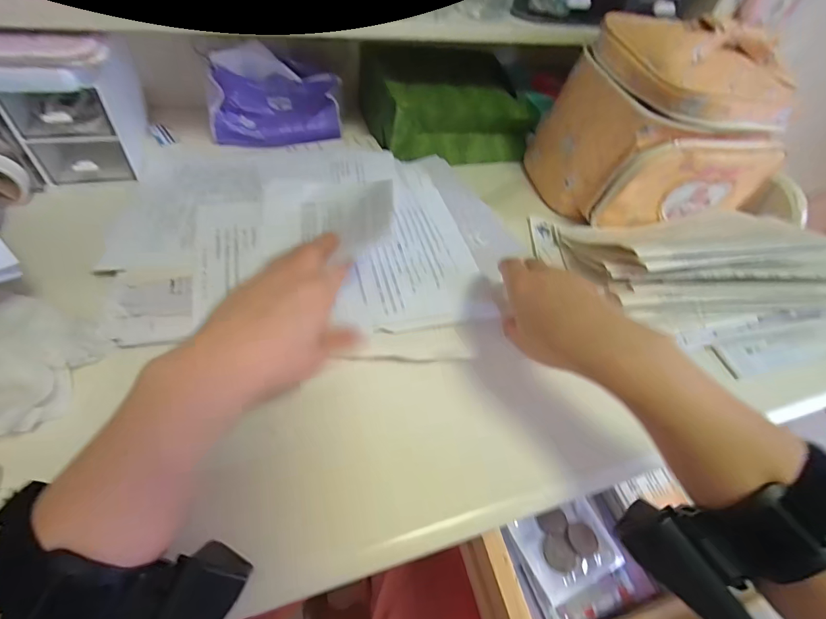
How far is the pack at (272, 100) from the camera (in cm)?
48.5
